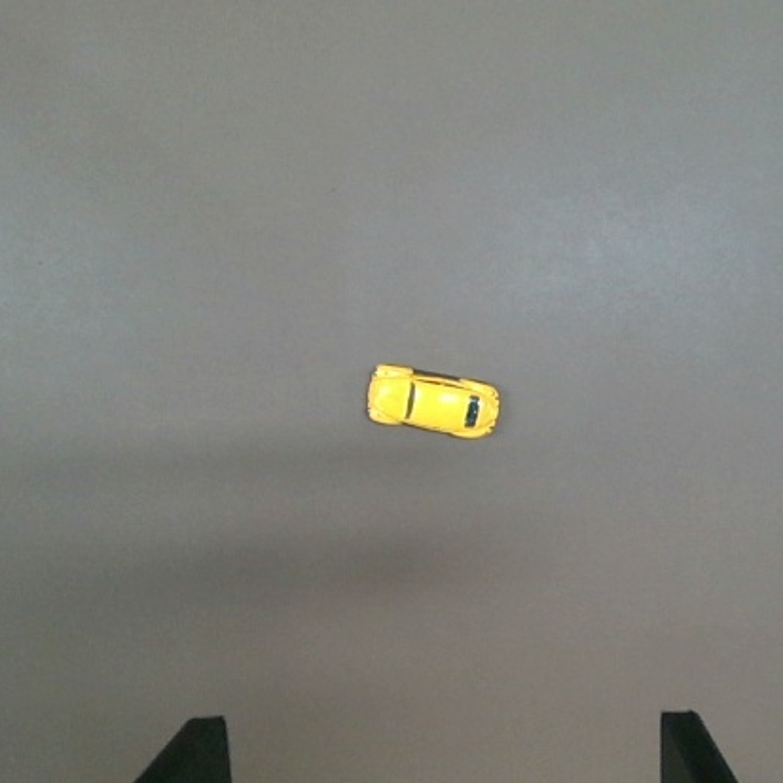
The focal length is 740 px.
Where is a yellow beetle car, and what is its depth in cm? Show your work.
Pixel: (438, 402)
Opposite edges: (368, 390), (497, 413)
Apparent size = √((497 - 368)² + (413 - 390)²) = 131 px
Real size ≈ 10.3 cm
Depth = focal length · real size / apparent size = 740 · 10.3 / 131 = 58.2 cm
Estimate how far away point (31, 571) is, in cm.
64.9
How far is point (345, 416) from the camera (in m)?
0.622
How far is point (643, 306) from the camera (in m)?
0.602
